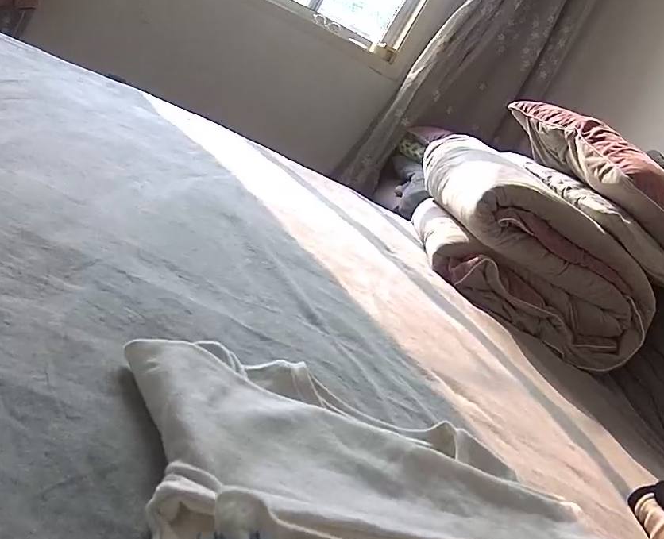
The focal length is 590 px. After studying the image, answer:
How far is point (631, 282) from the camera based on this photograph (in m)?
1.153

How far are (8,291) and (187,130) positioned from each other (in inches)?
35.00

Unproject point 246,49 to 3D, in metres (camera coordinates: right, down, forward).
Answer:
(-0.320, -0.939, 2.377)

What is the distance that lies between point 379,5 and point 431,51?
0.435 m

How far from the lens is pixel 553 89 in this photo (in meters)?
2.508

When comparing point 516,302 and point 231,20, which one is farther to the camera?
point 231,20

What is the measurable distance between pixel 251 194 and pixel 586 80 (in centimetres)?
202.5

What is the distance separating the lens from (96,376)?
28.3 centimetres

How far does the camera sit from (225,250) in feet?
1.924

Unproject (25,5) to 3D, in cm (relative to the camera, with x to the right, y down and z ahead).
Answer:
(-115.0, -114.3, 201.9)

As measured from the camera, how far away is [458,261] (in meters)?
1.145

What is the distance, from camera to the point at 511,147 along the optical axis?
8.179 feet

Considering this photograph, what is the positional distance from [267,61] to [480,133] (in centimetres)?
94.5

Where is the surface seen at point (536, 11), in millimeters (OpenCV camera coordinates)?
(932, -1183, 2378)

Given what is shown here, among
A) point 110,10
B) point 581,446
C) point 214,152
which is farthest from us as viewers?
point 110,10

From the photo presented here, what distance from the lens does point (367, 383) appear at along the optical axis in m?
0.477

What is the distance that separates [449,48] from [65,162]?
2038mm

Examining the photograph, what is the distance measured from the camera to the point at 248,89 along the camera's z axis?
242.2 centimetres

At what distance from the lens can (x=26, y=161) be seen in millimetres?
528

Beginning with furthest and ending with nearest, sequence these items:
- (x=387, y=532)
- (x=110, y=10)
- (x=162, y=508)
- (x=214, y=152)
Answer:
(x=110, y=10)
(x=214, y=152)
(x=387, y=532)
(x=162, y=508)

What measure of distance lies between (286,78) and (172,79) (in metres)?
0.467

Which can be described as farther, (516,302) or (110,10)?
(110,10)
